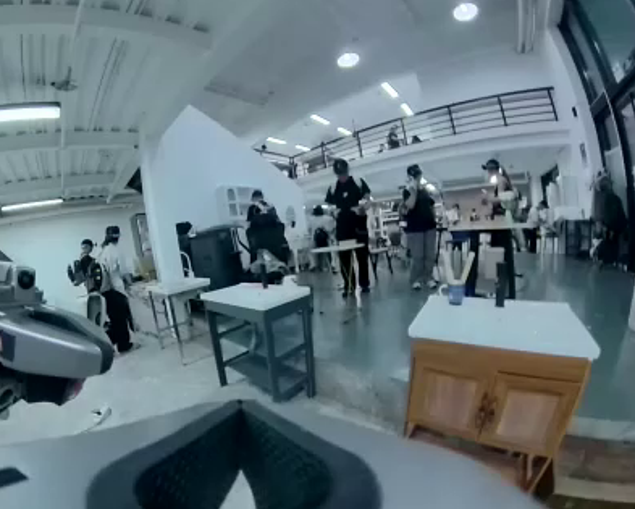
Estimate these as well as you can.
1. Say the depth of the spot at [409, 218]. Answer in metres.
3.119 m
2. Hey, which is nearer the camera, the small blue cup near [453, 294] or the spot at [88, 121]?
the small blue cup near [453, 294]
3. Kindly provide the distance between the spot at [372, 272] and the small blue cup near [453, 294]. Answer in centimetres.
348.5 cm
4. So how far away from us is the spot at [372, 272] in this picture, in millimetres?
4484 mm
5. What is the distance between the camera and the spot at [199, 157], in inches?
147.4 in
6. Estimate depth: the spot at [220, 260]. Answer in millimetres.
2680 mm
